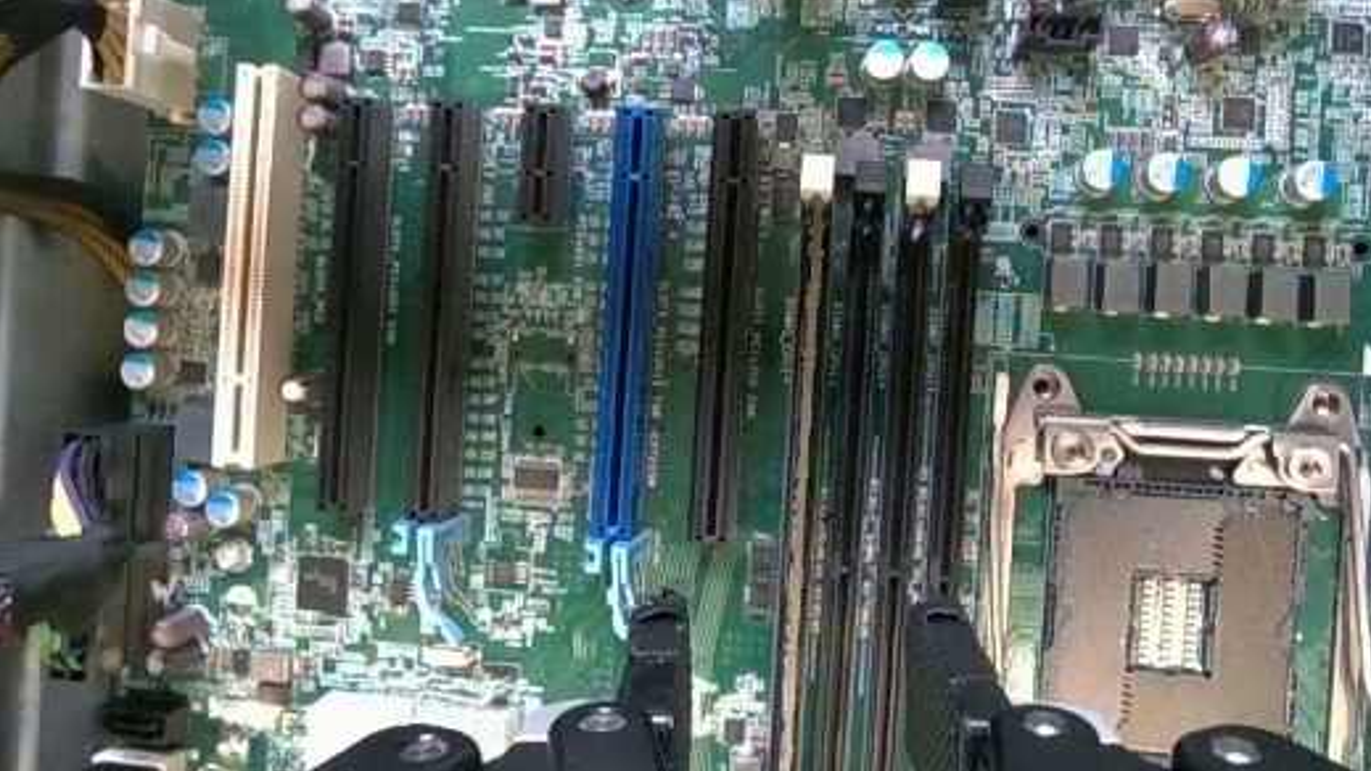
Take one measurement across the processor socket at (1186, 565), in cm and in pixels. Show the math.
Real size ≈ 7.4 cm
Opposite edges: (991, 554), (1363, 575)
Size in the image = √((1363 - 991)² + (575 - 554)²) = 373 px
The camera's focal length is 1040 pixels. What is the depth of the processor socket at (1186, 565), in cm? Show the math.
Distance from the camera = focal length × real size / size in the image = 1040 × 7.4 / 373 = 20.6 cm
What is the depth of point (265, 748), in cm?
23.3
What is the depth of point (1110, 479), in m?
0.21
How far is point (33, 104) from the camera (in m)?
0.21
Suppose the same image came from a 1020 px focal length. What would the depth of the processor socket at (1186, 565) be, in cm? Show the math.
Distance from the camera = focal length × real size / size in the image = 1020 × 7.4 / 373 = 20.2 cm
